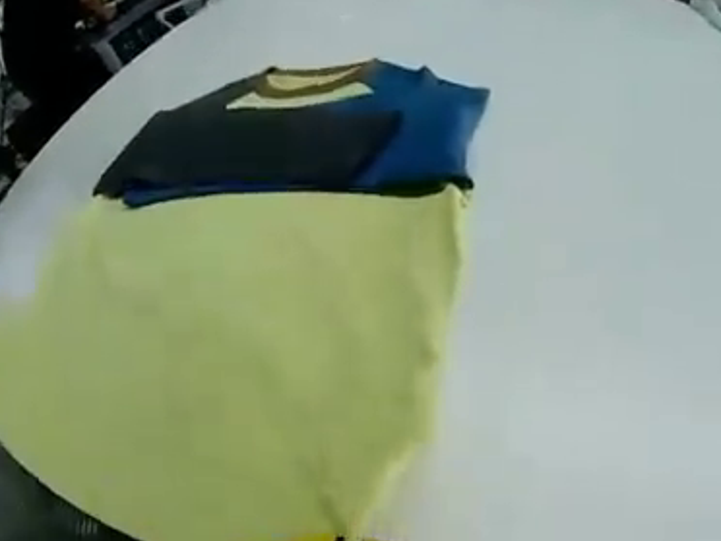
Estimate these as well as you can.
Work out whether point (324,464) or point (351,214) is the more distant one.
Point (351,214) lies farther out.
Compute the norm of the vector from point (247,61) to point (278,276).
Somewhere around 15.3in.
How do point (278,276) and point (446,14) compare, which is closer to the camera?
Closer: point (278,276)
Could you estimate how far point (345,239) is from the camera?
Close to 9.6in.
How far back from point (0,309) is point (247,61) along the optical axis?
7.0in farther.
